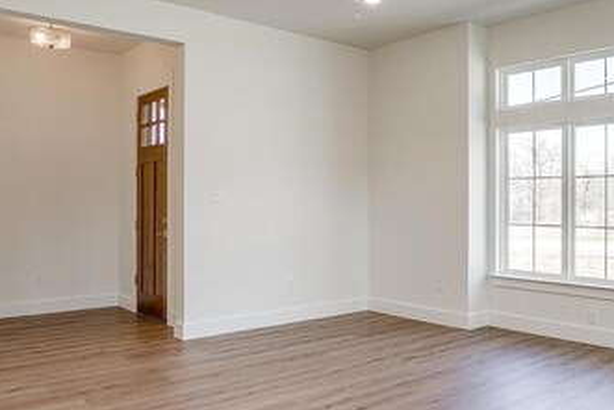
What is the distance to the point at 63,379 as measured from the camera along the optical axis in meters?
4.54

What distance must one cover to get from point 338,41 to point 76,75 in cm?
315

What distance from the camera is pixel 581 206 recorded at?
5044 millimetres

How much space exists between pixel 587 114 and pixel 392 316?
2.99 meters

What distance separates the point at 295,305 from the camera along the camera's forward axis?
6339mm

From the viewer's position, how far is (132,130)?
7461mm

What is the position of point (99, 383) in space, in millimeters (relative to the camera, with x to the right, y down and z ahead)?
(-1411, 1248, 4409)

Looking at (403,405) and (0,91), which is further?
(0,91)

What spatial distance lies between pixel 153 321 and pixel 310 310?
1.67 m

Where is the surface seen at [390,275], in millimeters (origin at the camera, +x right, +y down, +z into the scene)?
(963, 803, 6600)

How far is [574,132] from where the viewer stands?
16.7ft

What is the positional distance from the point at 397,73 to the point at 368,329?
2825 millimetres

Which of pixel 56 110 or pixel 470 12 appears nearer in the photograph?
pixel 470 12

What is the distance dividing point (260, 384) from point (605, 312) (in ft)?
9.77

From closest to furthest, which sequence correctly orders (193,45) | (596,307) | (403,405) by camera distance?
1. (403,405)
2. (596,307)
3. (193,45)

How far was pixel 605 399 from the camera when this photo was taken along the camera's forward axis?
11.3ft

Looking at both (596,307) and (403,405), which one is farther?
(596,307)

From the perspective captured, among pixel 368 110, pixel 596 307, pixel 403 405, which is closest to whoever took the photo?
pixel 403 405

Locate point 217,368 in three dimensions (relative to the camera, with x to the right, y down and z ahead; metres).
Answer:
(-0.65, 1.24, 4.64)

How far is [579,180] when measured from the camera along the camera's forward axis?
5.06 meters

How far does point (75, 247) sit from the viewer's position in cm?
755

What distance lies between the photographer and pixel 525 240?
5.56 m

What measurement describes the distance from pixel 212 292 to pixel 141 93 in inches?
107
